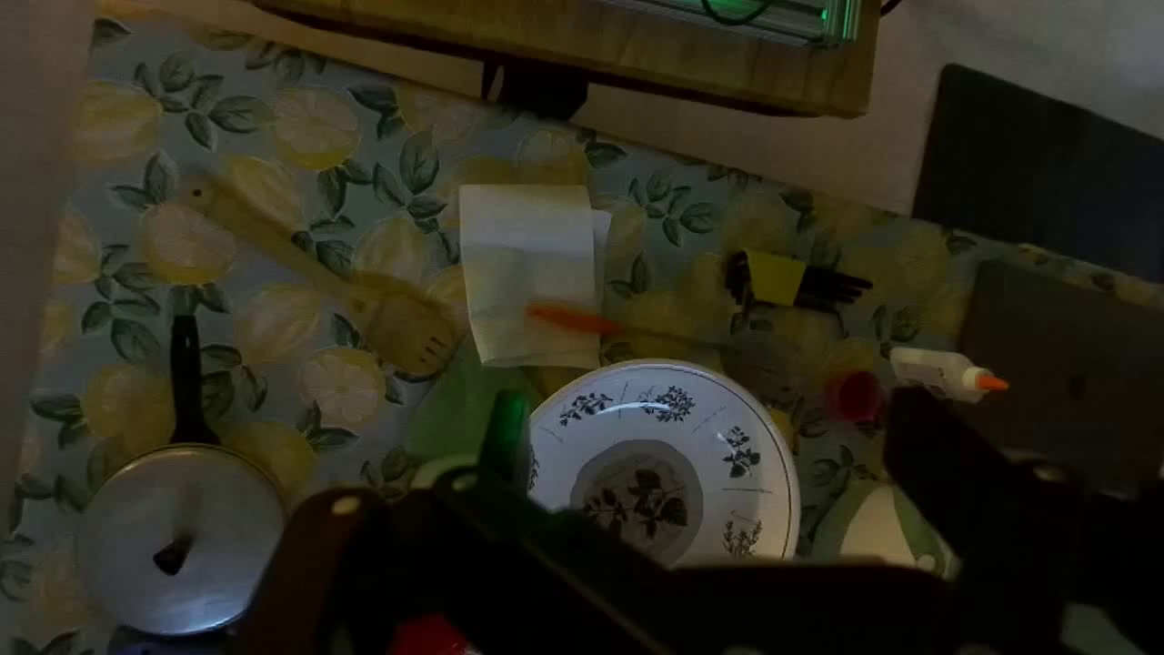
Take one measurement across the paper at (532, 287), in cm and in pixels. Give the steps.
Physical size ≈ 17.7 cm
Opposite edges: (531, 364), (535, 186)
Size in pixels = √((535 − 531)² + (364 − 186)²) = 178 px
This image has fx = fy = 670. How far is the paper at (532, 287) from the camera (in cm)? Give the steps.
Depth = focal length × physical size / size in pixels = 670 × 17.7 / 178 = 66.6 cm
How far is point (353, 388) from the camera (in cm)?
64.0
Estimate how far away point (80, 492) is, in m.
0.588
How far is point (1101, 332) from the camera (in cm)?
84.0
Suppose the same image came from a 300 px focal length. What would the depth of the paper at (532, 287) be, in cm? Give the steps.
Depth = focal length × physical size / size in pixels = 300 × 17.7 / 178 = 29.8 cm
